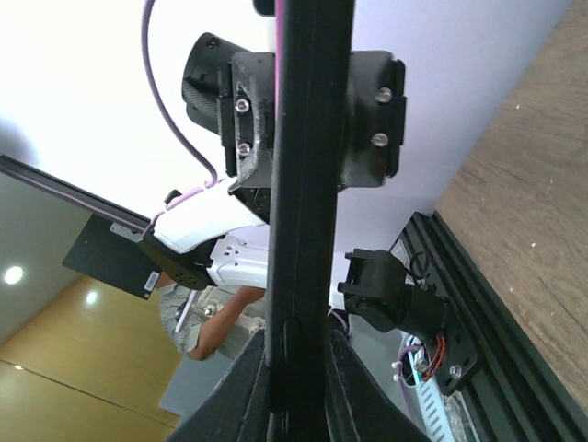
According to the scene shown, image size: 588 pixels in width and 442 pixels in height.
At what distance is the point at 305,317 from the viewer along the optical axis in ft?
0.24

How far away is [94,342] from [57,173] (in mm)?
3251

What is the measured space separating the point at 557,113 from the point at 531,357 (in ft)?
1.01

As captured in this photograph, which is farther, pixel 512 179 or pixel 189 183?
pixel 189 183

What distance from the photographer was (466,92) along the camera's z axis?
2.152 ft

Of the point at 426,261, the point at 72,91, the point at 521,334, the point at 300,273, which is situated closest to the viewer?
the point at 300,273

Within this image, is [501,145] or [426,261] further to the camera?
[426,261]

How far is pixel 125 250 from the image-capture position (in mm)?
949

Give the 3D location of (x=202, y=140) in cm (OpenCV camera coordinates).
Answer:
(-18.7, -16.5, 73.3)

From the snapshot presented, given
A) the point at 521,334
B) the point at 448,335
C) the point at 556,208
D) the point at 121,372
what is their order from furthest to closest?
the point at 121,372 > the point at 448,335 > the point at 556,208 > the point at 521,334

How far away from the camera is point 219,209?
1.290 ft

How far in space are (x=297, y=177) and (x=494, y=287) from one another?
0.44 meters

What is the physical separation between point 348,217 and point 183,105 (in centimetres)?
41.1

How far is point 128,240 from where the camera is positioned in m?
0.95

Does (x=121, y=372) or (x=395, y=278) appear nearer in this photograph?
(x=395, y=278)

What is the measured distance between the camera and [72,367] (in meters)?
3.29

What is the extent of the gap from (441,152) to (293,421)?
2.397ft

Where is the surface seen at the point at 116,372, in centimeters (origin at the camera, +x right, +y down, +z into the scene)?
(-168.5, 143.6, 336.3)

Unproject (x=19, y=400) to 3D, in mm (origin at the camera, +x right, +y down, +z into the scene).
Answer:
(-2290, 1495, 2956)

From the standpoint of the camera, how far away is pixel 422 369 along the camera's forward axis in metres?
0.48

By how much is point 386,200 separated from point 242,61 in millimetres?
631

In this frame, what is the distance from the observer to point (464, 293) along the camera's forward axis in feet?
1.56

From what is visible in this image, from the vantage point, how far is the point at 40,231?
3.01 metres
